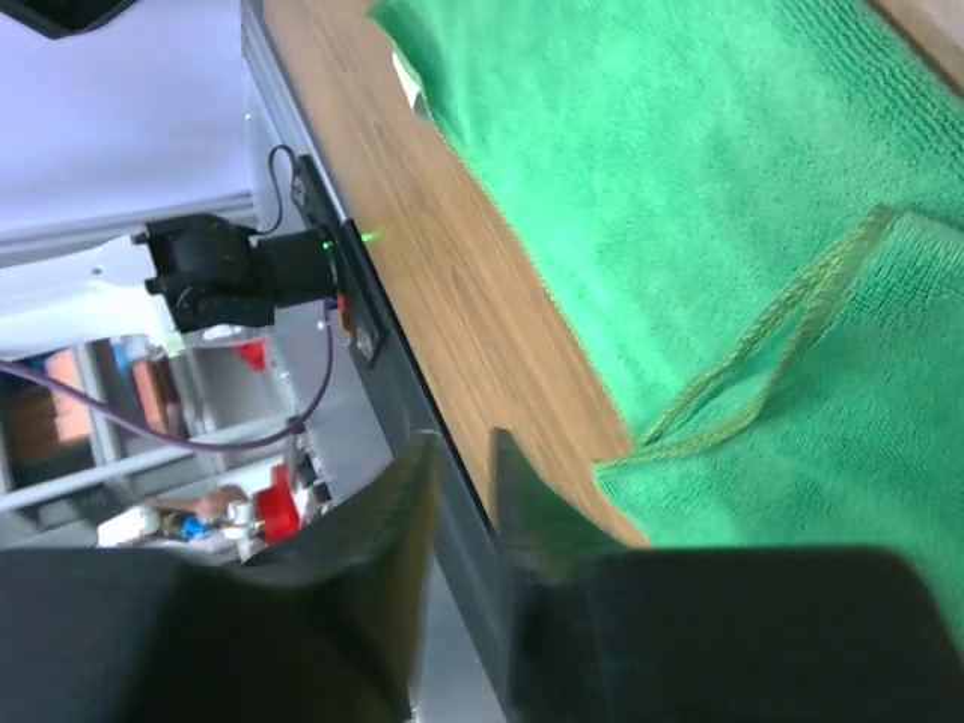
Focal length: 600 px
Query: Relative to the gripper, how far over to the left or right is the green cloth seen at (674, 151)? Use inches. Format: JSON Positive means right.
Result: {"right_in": 2.5}
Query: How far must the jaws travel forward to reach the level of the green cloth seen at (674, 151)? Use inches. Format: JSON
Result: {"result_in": 3.4}
